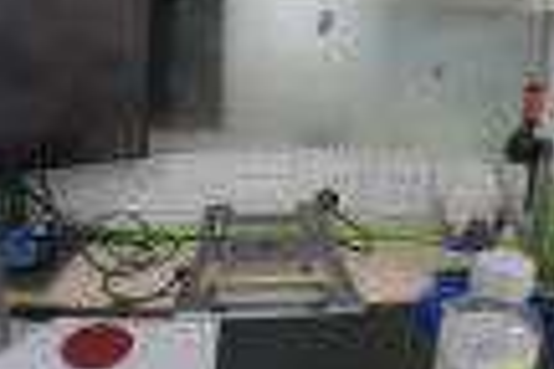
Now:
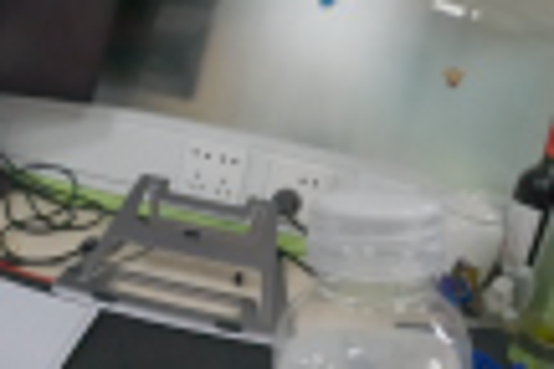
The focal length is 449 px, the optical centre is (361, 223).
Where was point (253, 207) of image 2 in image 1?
[304, 211]
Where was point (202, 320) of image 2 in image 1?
[297, 307]
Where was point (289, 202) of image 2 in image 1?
[330, 199]
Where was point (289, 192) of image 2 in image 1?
[328, 191]
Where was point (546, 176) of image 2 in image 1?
[528, 137]
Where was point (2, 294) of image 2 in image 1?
[137, 331]
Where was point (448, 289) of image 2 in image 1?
[467, 240]
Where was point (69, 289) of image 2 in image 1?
[188, 312]
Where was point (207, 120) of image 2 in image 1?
[245, 146]
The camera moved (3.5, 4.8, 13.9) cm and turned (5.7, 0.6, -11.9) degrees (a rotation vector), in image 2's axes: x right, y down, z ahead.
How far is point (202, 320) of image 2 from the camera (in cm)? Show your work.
In image 1: (297, 307)
Lens distortion: too large to triangulate
Depth by eye ≈ 36.9 cm
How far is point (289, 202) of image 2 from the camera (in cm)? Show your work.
In image 1: (330, 199)
Lens distortion: small
Without the rotation = (330, 199) rotated by (-5.7, -0.6, 11.9) degrees = (326, 237)
Disparity in x = 326 - 289 = 37 px
Pixels from centre = 326 - 361 = -35 px
Depth = (focal length × move right - pixels from centre × move ahead) / disparity = (449 × 3.5 - (-35) × 13.9) / 37 = (1571.5 - (-486.5)) / 37 = 2058 / 37 = 55.6 cm
